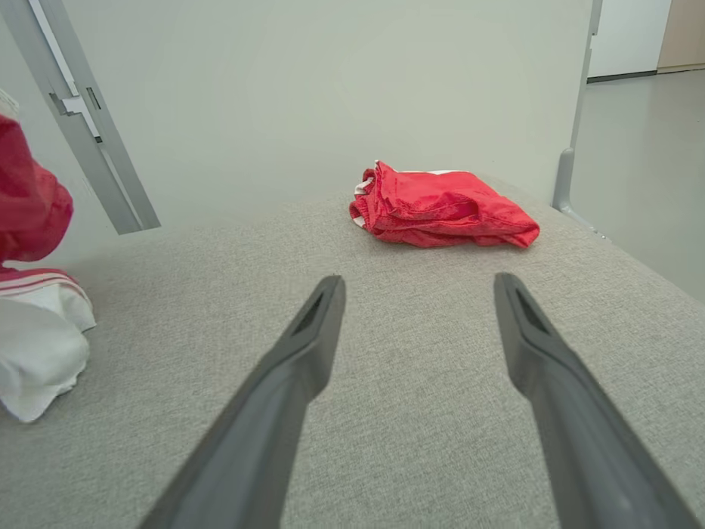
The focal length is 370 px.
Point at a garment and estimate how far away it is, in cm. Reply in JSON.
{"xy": [421, 208], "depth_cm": 32.4}
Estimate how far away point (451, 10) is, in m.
0.705
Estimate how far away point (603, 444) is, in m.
0.060
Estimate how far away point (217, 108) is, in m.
0.654
